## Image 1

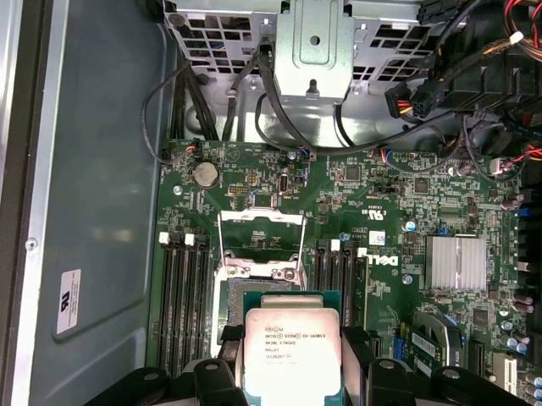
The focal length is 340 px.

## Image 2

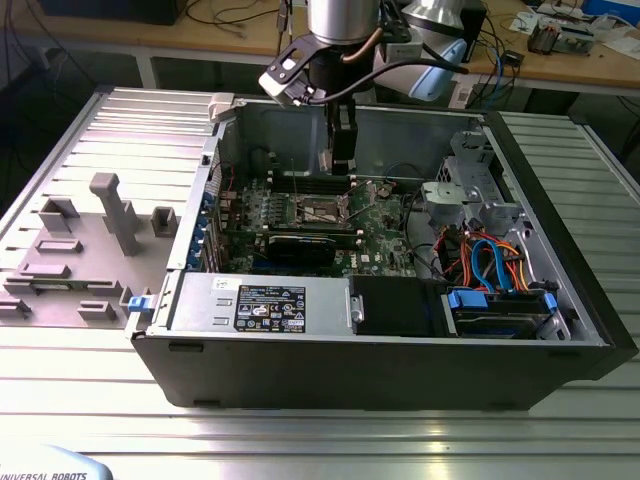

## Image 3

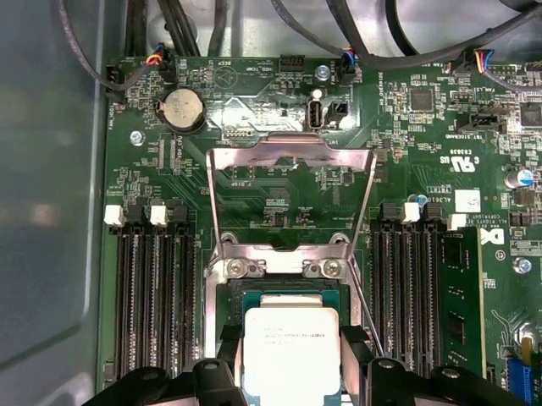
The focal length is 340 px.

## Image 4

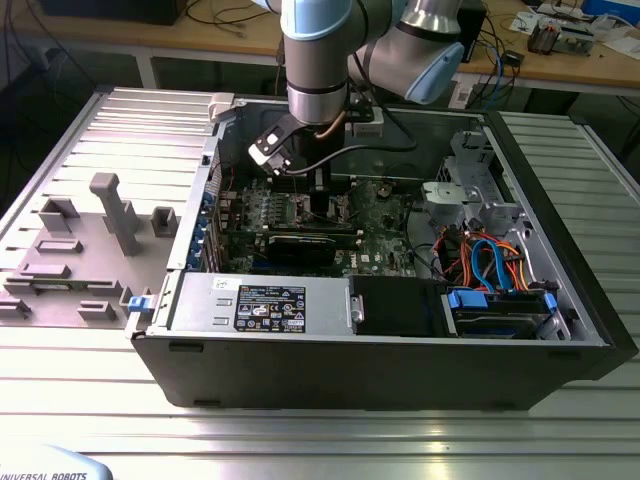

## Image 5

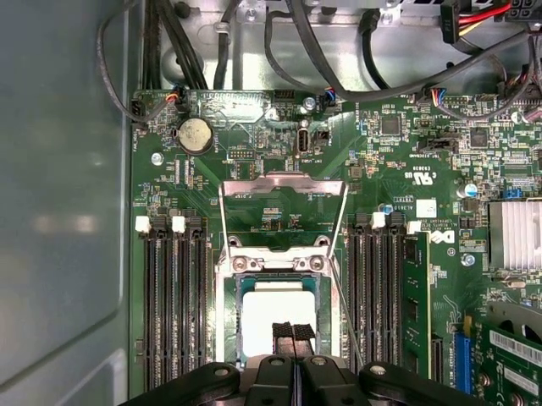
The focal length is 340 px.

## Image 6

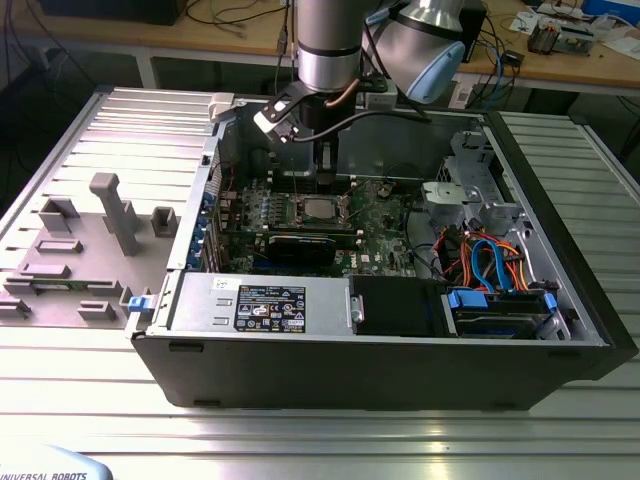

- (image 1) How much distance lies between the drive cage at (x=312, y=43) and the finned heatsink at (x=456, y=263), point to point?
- 19.8 cm
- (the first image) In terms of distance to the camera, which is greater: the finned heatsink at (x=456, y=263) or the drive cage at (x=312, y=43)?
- The finned heatsink
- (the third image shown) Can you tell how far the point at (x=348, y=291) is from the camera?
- 16.5 cm
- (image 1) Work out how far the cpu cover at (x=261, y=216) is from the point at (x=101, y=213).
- 12.5 cm
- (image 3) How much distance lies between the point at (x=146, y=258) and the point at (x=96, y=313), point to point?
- 3.6 cm
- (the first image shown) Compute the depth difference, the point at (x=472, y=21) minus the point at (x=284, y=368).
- 6.1 cm
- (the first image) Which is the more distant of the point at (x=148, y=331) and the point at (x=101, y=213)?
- The point at (x=148, y=331)
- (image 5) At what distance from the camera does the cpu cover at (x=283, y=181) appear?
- 15.3 cm
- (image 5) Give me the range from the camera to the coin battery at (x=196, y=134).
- 20.3 cm
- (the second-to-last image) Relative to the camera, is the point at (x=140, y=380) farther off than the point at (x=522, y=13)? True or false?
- True
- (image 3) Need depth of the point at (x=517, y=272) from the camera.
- 16.8 cm
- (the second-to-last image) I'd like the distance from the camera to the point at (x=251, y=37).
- 22.6 cm
